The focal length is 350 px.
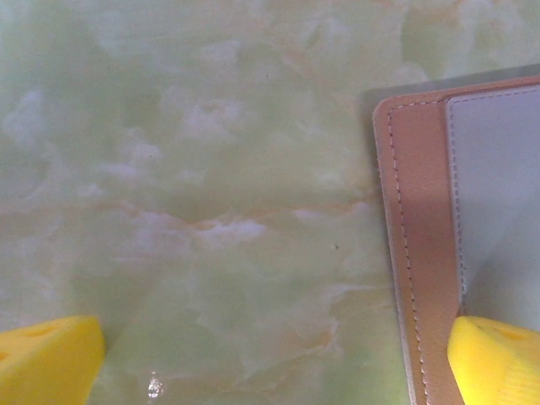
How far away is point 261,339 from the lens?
9.6 centimetres

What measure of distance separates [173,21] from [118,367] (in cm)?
9.6

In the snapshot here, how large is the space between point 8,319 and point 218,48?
0.093m

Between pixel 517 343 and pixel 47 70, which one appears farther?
pixel 47 70

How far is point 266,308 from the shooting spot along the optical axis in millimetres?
96

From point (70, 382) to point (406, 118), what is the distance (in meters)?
0.106

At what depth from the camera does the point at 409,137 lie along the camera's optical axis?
3.71 inches

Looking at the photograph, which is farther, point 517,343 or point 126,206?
point 126,206

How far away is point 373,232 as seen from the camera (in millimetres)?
97

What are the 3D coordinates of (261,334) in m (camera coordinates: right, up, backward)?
(-0.002, -0.036, -0.096)

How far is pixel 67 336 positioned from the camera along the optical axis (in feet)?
0.260

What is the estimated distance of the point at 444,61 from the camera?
0.320 ft

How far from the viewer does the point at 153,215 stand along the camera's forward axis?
3.76 inches

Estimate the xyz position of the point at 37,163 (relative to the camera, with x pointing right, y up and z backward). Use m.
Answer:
(-0.063, 0.011, -0.095)

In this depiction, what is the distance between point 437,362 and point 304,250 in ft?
0.157

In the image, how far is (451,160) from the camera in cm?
9.4

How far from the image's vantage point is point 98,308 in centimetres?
9.5

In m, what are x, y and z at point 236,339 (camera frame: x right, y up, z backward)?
(-0.009, -0.038, -0.096)

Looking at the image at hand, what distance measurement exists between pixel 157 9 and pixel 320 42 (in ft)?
0.151

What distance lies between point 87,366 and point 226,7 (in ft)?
0.332
